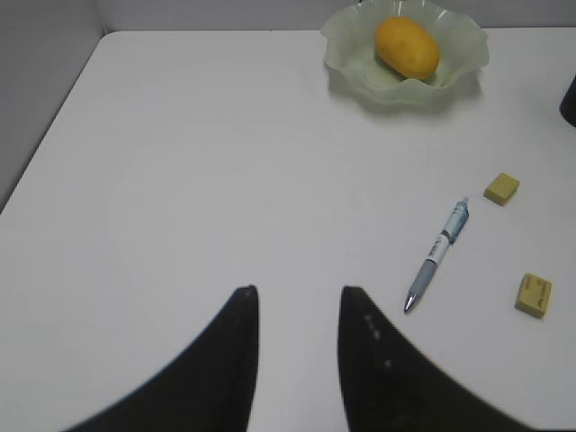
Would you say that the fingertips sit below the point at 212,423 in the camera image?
No.
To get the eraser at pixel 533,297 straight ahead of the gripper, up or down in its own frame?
Move down.
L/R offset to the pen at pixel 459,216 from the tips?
Estimate: 163 mm right.
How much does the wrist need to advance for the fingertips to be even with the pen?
299 mm in the pointing direction.
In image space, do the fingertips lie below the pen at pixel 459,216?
Yes.
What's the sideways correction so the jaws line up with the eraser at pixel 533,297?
Approximately 203 mm right.
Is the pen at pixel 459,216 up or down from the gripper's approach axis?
The gripper should go down.
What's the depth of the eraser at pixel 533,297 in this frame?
About 377 mm from the camera.
